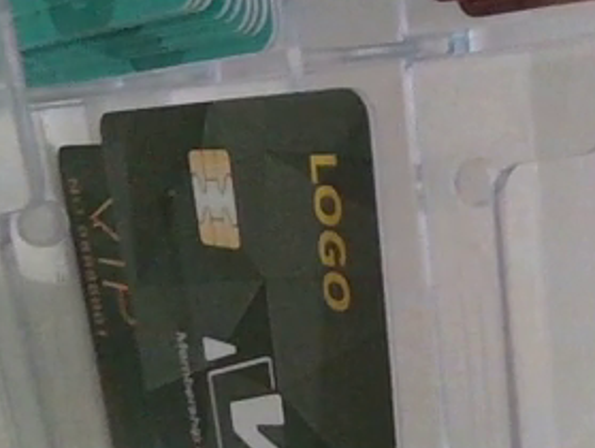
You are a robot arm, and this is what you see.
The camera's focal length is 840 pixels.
Question: please estimate depth for the spot at pixel 248,257
[m]
Answer: About 0.094 m from the camera.

Question: Which sits further from the lens, the spot at pixel 348,325 or the spot at pixel 73,400?
Answer: That's the spot at pixel 73,400.

Question: What's the camera's distance to the spot at pixel 184,382? [m]
Answer: I'd estimate 0.107 m.

Question: Could you estimate how far the spot at pixel 26,188 is from the camera? [m]
Answer: Roughly 0.129 m from the viewpoint.

